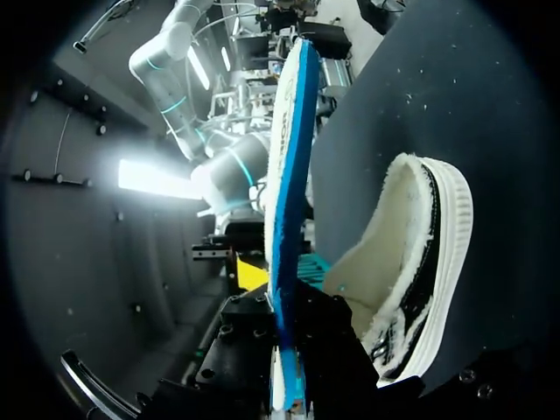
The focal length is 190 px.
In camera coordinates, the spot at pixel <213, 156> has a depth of 33.9 cm.
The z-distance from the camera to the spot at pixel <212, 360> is 4.9 cm.
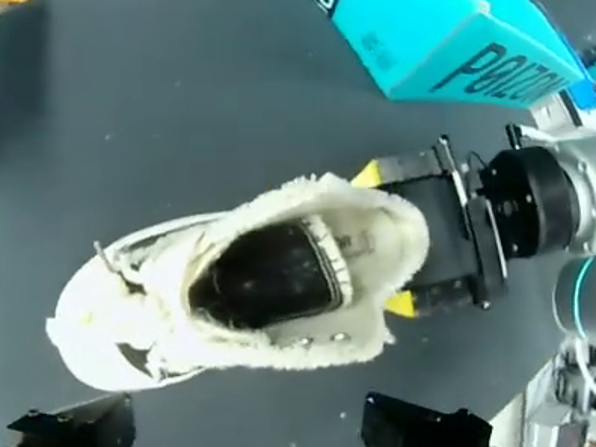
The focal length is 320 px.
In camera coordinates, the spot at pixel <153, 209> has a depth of 21.3 cm.
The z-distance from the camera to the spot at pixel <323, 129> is 28.3 cm.
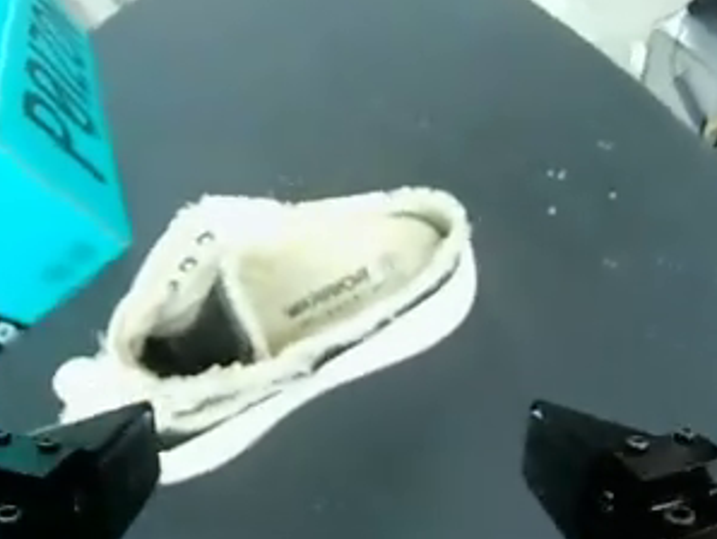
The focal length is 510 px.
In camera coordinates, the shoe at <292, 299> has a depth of 28.4 cm.
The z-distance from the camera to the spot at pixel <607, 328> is 25.2 cm.
